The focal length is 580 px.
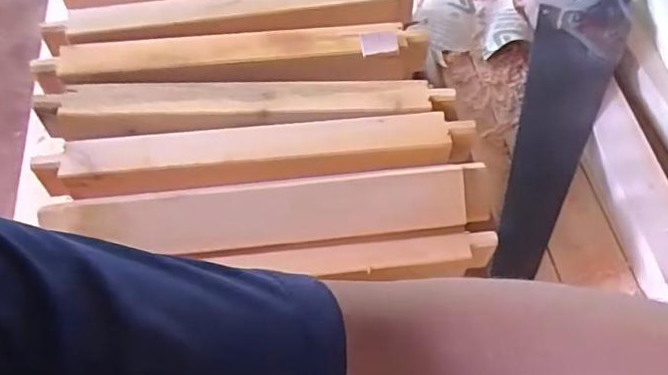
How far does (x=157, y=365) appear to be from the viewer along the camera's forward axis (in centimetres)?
23.6

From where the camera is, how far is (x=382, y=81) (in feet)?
1.753

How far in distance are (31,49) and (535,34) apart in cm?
201.6

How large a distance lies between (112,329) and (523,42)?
0.657 m

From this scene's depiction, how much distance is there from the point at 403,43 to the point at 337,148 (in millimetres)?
144

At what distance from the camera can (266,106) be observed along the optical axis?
518 millimetres

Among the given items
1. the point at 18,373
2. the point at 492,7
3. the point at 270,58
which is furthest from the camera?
the point at 492,7

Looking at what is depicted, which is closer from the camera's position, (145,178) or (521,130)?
(145,178)

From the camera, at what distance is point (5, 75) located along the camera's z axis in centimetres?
204.5

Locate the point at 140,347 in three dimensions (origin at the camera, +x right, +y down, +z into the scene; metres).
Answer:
(-0.078, 0.065, 0.233)

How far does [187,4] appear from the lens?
57.8 centimetres

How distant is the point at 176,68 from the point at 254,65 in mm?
71

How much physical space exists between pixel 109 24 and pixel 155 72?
0.271 feet

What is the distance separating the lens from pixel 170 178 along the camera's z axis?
48.7 cm

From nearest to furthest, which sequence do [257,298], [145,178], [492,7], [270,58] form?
[257,298] < [145,178] < [270,58] < [492,7]

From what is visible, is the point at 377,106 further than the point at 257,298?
Yes

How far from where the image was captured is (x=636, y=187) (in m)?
0.611

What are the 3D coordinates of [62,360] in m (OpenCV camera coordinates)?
(-0.103, 0.066, 0.218)

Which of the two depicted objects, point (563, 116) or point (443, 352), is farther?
point (563, 116)

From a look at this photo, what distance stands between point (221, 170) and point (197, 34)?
15.5cm

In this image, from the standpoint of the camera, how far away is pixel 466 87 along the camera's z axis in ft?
2.417

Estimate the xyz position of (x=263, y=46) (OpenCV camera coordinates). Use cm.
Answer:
(-6.8, -13.6, 55.5)

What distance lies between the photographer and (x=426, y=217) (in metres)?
0.500
